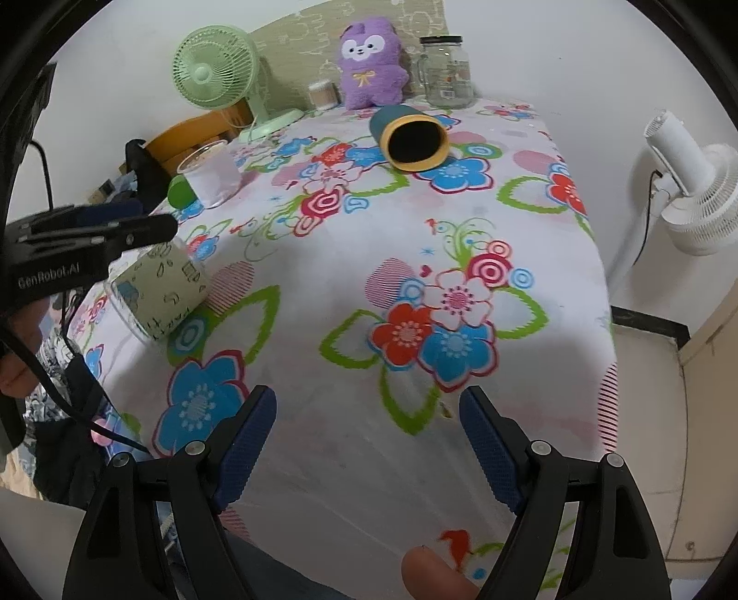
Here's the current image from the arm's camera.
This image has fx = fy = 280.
distance camera to the spot at pixel <276, 144> = 43.4 centimetres
the spot at pixel <224, 172> vs the spot at pixel <345, 211> depth delta = 6.8 centimetres
viewer distance to the spot at pixel <324, 203> = 25.1 centimetres
range to the spot at pixel <172, 367> = 17.9 centimetres
measured distance the spot at pixel <276, 144> to the spot at pixel <324, 203> = 30.3 centimetres
the spot at pixel <404, 278> range from camera = 17.5 centimetres
